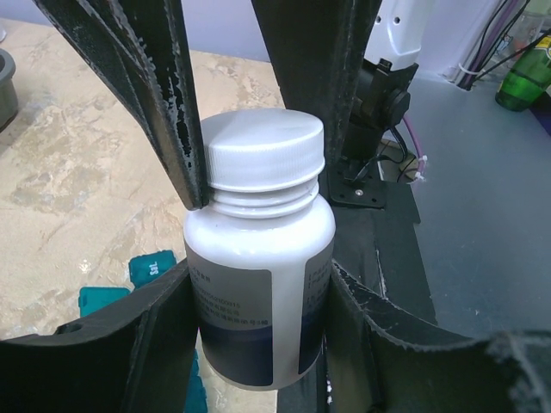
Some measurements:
> narrower than 1.9 cm, the white bottle near (259,245)?
no
> Need depth of the white cap from the camera. I need it in centimetres.
About 8 cm from the camera.
> wondering how long the white bottle near (259,245) is
I need it in centimetres.
Somewhere around 10 cm.
> In this picture, how far from the camera is the white bottle near (259,245)? I need it in centimetres.
9 cm or so.
